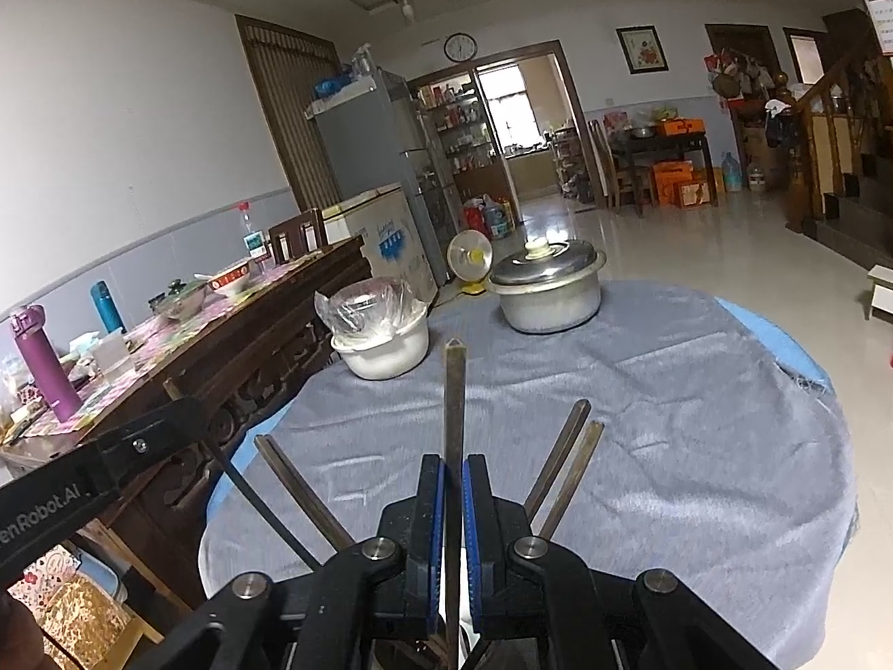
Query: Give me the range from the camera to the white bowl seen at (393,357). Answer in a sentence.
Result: The camera is 70.1 centimeters from the white bowl seen at (393,357).
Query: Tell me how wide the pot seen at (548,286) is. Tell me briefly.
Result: Something like 19.4 centimeters.
